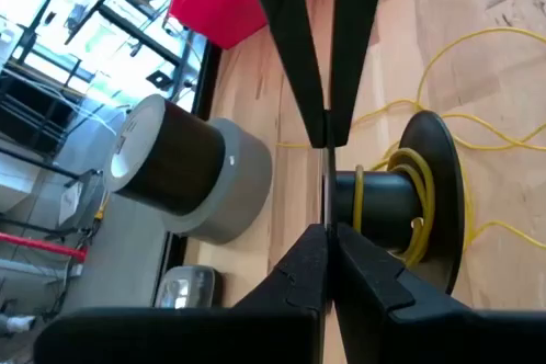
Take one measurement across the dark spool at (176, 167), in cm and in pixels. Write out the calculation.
Real span ≈ 9.7 cm
Edge pixels: (155, 207), (202, 121)
Span in the image = √((202 - 155)² + (207 - 121)²) = 98 px
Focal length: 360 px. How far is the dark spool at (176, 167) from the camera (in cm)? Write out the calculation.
Depth = focal length × real span / span in the image = 360 × 9.7 / 98 = 35.6 cm
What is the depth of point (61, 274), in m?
2.829
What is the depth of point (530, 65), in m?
0.248
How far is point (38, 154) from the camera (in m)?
3.744
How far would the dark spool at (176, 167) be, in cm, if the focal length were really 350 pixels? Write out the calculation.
Depth = focal length × real span / span in the image = 350 × 9.7 / 98 = 34.6 cm
